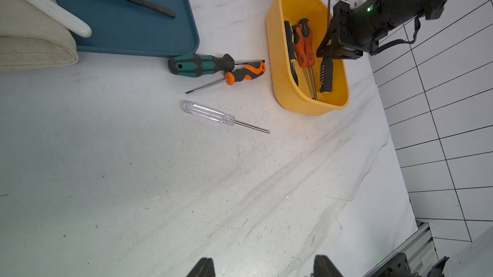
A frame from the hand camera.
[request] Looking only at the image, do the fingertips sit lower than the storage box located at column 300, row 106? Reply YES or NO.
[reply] YES
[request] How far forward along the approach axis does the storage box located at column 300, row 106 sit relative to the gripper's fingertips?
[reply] roughly 28.4 cm
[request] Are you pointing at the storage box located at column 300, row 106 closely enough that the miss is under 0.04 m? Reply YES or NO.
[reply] NO
